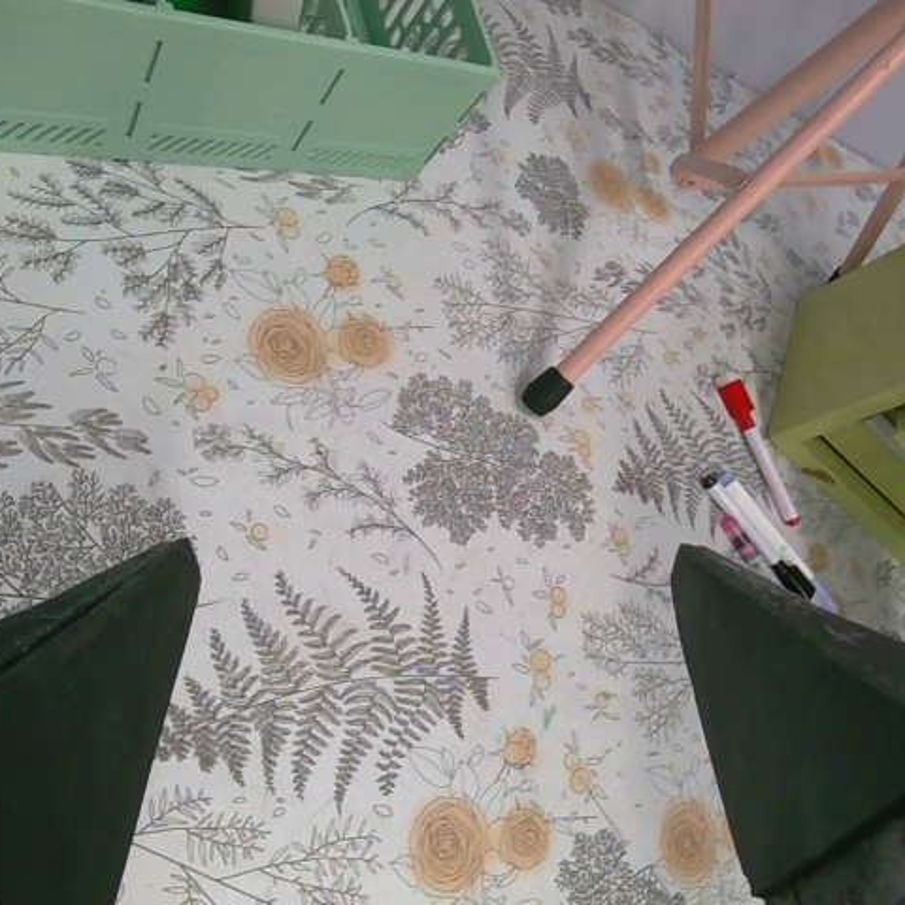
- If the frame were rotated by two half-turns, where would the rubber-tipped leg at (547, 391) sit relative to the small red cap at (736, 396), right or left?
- Left.
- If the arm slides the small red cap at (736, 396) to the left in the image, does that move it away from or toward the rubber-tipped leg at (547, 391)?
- Toward.
